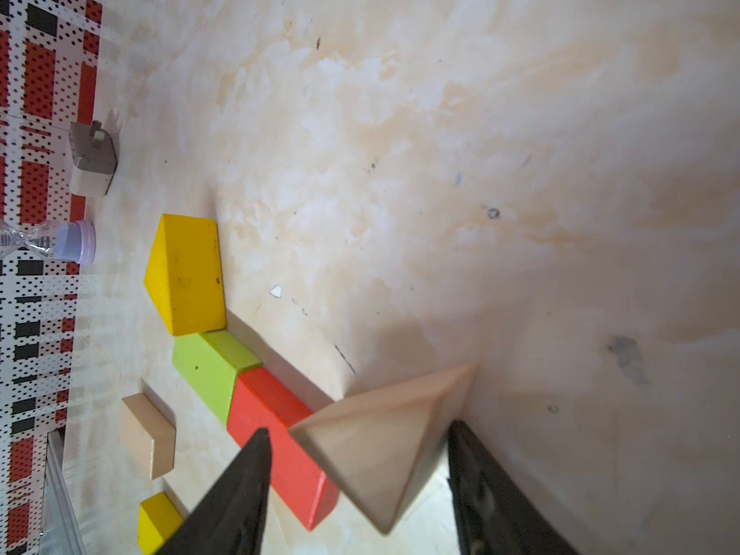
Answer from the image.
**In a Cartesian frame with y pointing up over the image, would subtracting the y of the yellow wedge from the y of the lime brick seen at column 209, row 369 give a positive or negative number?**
negative

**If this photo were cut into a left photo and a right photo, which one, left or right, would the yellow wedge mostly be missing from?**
right

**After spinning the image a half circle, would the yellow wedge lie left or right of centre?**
right

